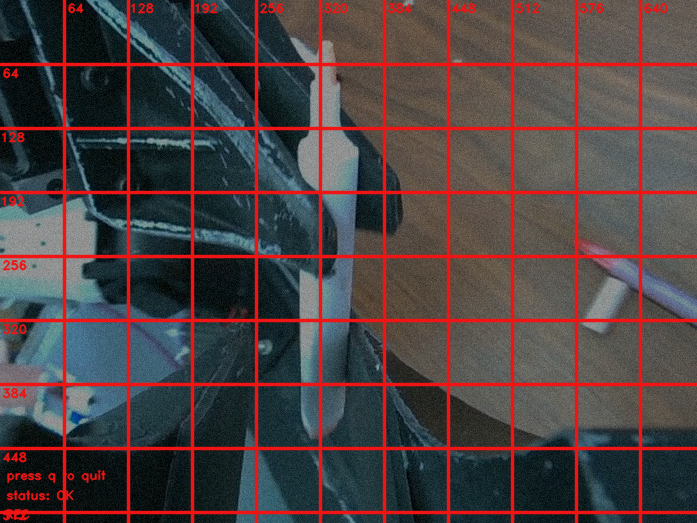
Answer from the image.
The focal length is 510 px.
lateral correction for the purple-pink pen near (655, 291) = right
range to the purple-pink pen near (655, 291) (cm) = 26.3
